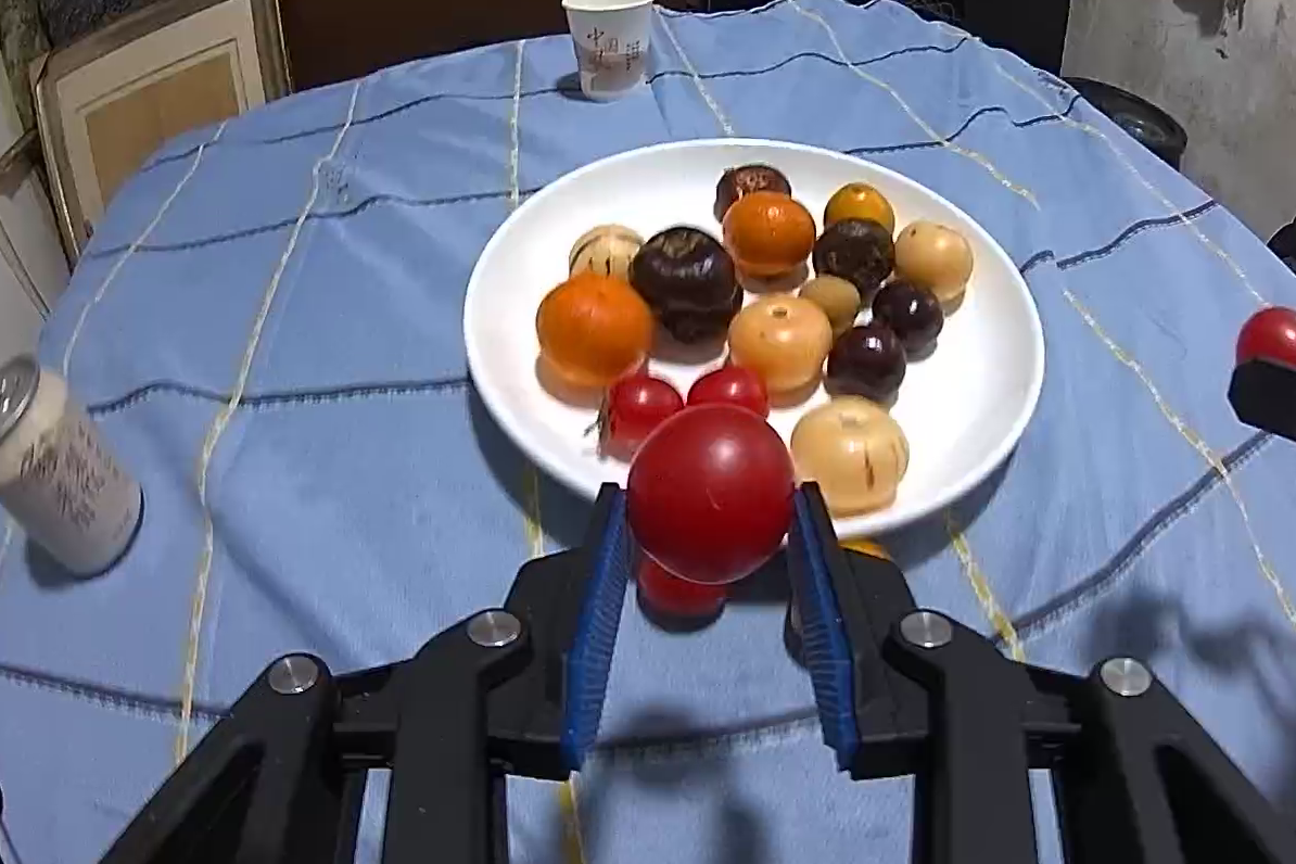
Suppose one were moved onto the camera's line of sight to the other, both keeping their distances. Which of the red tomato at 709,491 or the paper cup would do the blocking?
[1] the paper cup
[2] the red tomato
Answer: 2
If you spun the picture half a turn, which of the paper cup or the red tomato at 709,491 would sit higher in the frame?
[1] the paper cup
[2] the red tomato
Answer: 2
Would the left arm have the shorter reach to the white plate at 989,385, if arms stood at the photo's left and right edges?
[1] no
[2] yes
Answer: 1
